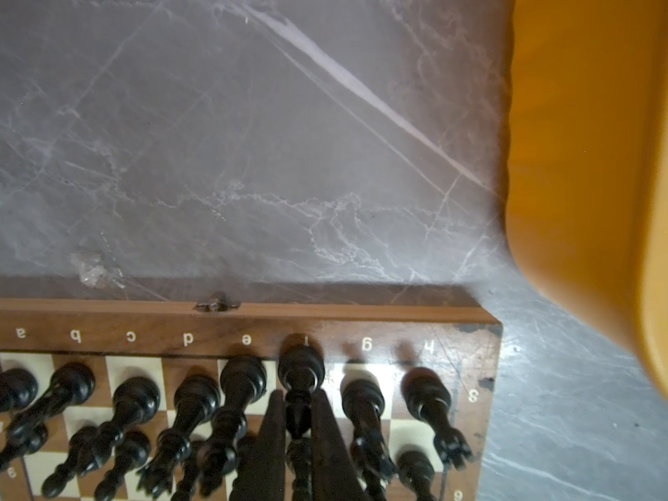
**Give me the depth of point [565, 462]. I need it in m. Answer in JSON.**
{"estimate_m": 0.160}

**What's the camera's distance to point [69, 94], in m? Answer in JSON.**
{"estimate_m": 0.103}

**Estimate how far from the lens point [279, 49] is. I need it in m. Answer in JSON.**
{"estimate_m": 0.107}

**Need to know how much deeper point [508, 408] is than point [417, 378]. I need it in m. Answer in JSON.**
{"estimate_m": 0.026}

**Point [12, 152] from point [565, 462], distance, in m? Answer in JSON.**
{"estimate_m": 0.298}

